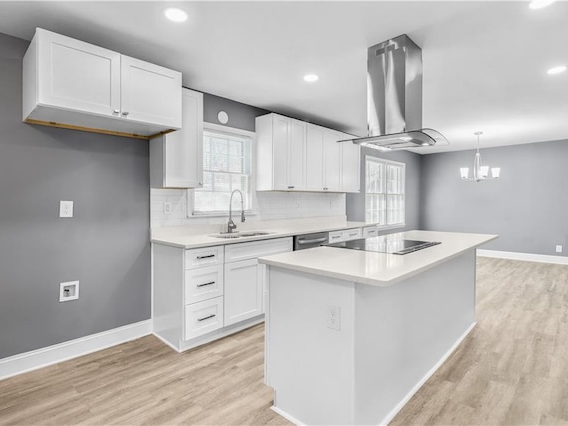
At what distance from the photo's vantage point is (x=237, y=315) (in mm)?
3091

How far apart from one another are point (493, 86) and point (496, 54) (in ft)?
2.75

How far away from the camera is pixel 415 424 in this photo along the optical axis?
1827 mm

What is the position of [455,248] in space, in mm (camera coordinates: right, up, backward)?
(1265, -262, -2379)

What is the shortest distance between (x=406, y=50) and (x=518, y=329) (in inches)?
112

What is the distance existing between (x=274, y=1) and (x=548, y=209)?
22.5 feet

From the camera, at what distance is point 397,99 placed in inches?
98.4

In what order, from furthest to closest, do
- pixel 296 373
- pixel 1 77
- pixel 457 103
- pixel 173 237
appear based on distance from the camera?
1. pixel 457 103
2. pixel 173 237
3. pixel 1 77
4. pixel 296 373

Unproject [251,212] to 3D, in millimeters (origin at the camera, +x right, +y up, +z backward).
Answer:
(-389, 6, -3983)

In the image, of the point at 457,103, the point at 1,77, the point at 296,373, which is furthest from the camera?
the point at 457,103

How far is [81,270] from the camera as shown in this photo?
274cm

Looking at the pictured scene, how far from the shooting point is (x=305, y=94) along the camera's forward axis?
363 centimetres

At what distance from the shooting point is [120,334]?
9.67ft

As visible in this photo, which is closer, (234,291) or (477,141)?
(234,291)

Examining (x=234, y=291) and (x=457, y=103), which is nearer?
(x=234, y=291)

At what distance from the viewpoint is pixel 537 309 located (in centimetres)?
371

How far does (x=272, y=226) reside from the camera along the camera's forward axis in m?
4.23

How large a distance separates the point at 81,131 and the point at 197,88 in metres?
1.21

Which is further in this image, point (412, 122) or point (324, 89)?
point (324, 89)

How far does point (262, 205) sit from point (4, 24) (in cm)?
274

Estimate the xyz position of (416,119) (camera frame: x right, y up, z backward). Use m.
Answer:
(1.07, 0.75, -2.60)

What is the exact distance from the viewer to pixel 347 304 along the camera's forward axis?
1.62 m

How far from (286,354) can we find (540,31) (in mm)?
2793
